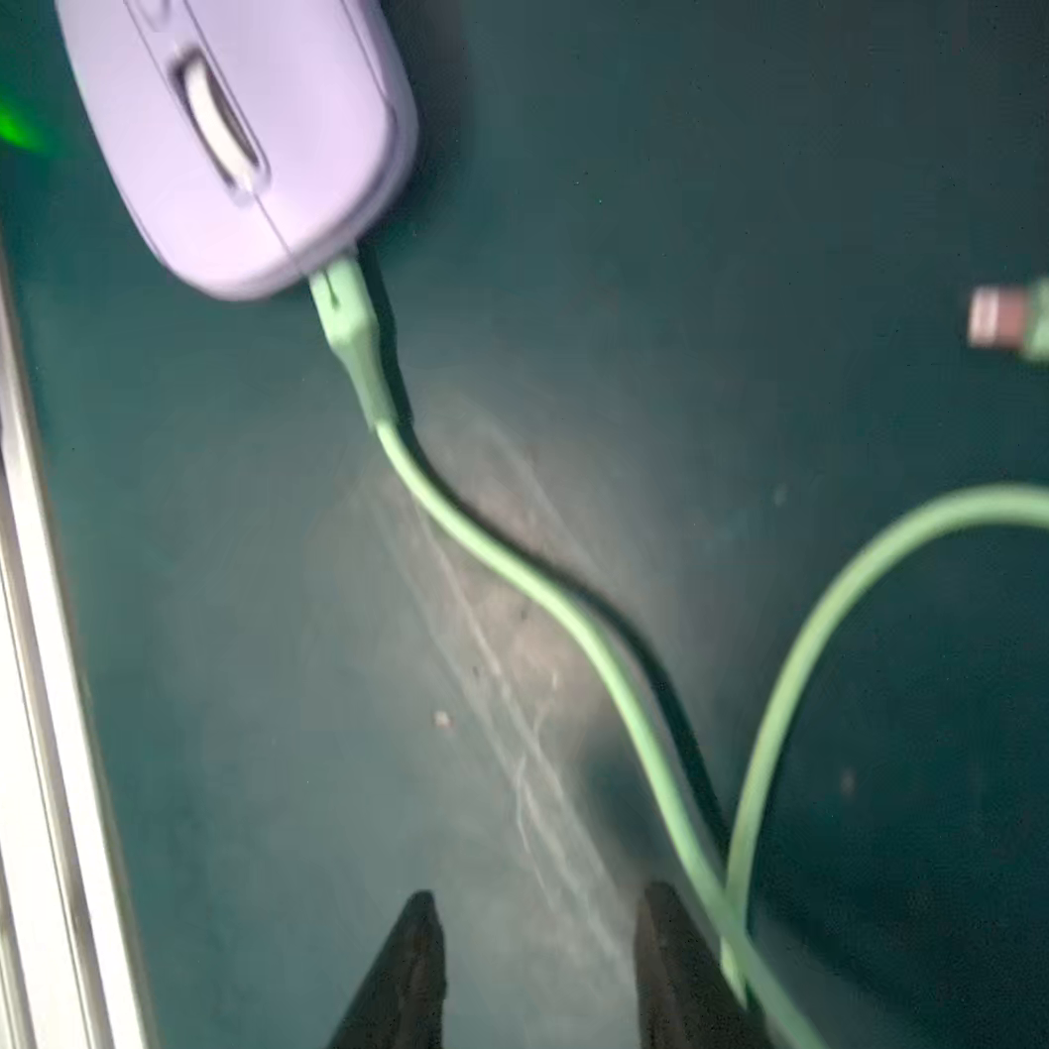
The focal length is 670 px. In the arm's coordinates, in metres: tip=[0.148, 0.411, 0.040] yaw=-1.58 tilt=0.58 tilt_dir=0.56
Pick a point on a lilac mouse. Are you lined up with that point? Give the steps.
Lilac mouse: pixel (249, 101)
Where the gripper would land: (580, 858)
Offset right in the image ≈ -0.056 m
Offset up in the image ≈ 0.126 m
Image right, in the arm's axes = (cos(yaw), sin(yaw)) = (cos(-1.58), sin(-1.58)) = (-0.009, -1.000)
Image up, in the arm's axes = (-sin(yaw), cos(yaw)) = (1.000, -0.009)
Move = offset right × image right + offset up × image up = -0.056 × (-0.009, -1.000) + 0.126 × (1.000, -0.009) = (0.127, 0.055) m
Target = tip + move = (0.148, 0.411) + (0.127, 0.055) = (0.275, 0.466) m
Distance to move = √(0.127² + 0.055²) = 0.138 m
Lined up (within 0.02 m)? 0.138 ≥ 0.02, so no
